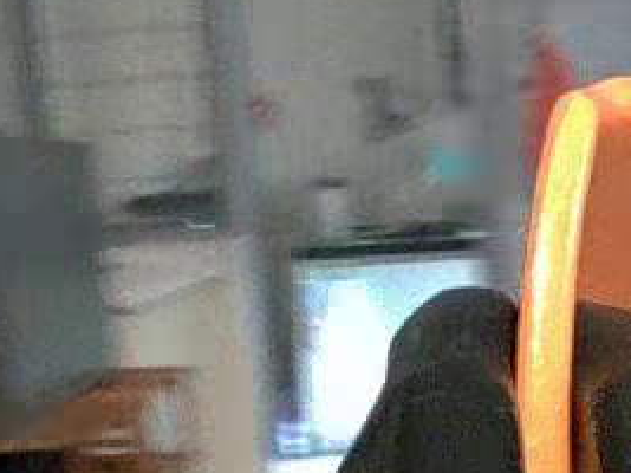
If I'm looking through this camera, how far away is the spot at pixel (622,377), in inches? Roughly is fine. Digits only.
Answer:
3
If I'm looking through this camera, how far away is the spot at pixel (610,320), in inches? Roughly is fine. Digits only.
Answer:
3
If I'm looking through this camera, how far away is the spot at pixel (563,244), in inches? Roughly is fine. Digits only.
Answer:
3
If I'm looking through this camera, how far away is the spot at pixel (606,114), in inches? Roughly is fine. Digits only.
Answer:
4
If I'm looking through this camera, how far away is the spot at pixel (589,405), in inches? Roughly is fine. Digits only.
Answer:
3
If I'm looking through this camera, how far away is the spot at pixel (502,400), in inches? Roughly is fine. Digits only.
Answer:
3
